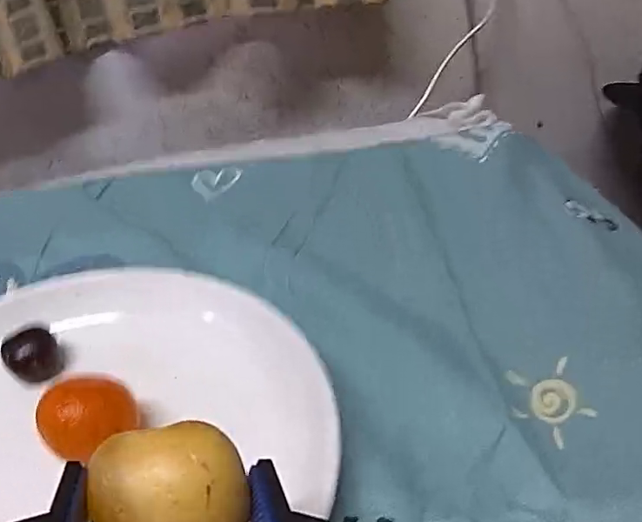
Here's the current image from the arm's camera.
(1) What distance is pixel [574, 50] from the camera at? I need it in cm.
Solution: About 98.1 centimetres
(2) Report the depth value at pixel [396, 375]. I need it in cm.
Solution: About 24.4 centimetres
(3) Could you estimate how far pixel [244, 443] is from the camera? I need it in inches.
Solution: About 8.2 inches
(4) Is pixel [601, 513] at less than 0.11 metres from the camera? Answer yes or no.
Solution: No
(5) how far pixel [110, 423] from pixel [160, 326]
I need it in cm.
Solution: About 7.7 centimetres
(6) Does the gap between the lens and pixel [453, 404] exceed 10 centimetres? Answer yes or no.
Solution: Yes
